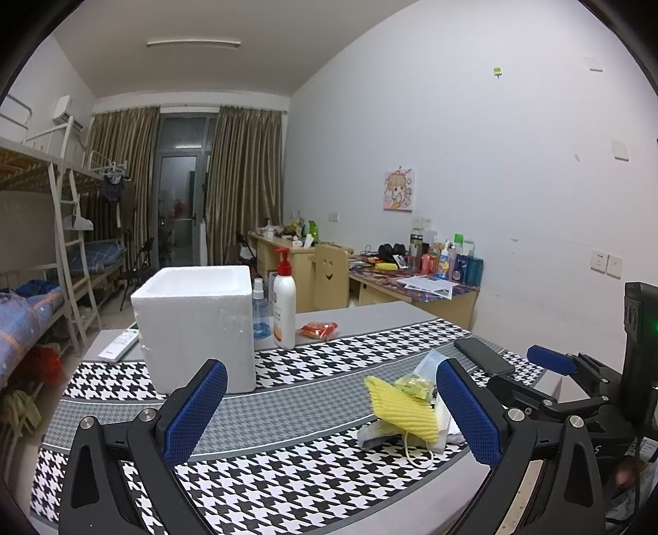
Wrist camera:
Q: Give the depth of the spot at (x=187, y=122) relative to the camera. [millimeters] Roughly is fine. Spell it out.
A: Two thousand eight hundred sixty-two millimetres
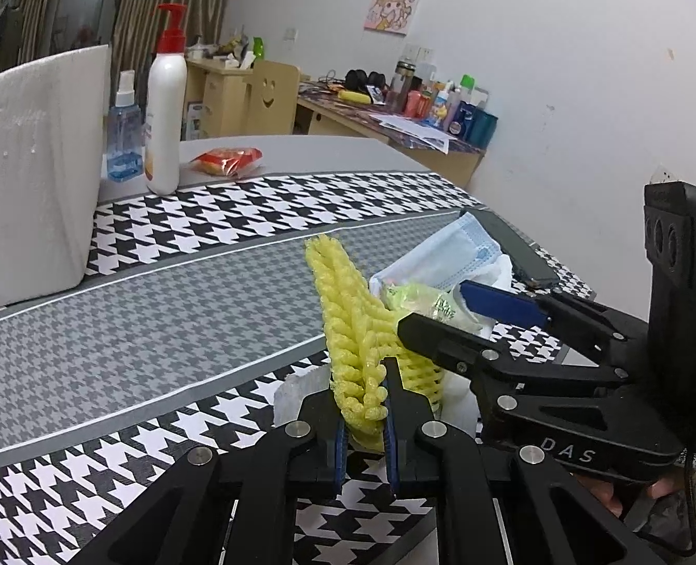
Q: Give the depth of the spot at (x=633, y=304) relative to the camera. [millimeters] Roughly is fine. Spell it out.
A: Seven hundred eighty-three millimetres
